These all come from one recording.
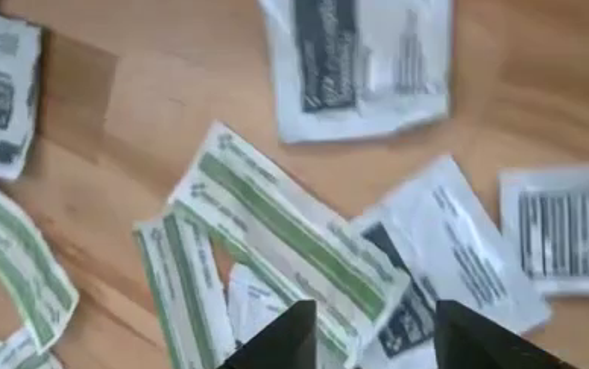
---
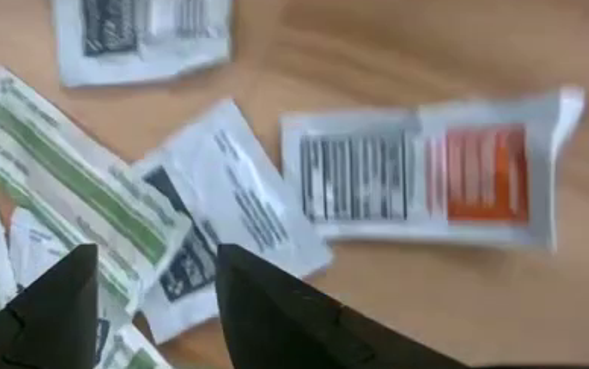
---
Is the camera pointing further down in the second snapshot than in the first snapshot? yes
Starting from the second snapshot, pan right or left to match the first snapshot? left
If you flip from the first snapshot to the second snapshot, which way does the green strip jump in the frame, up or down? up
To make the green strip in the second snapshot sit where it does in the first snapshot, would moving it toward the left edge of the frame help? no
